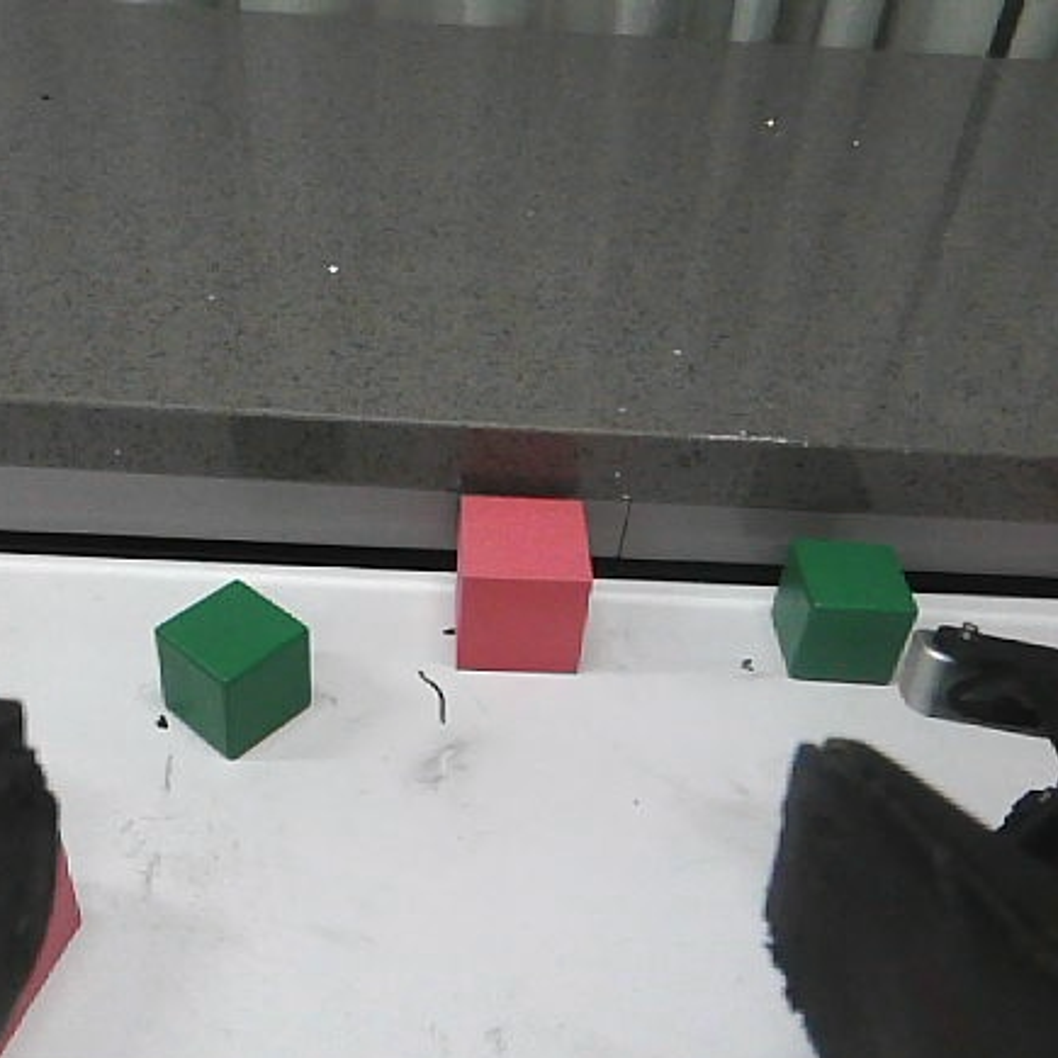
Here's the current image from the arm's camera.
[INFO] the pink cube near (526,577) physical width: 5.9 centimeters.
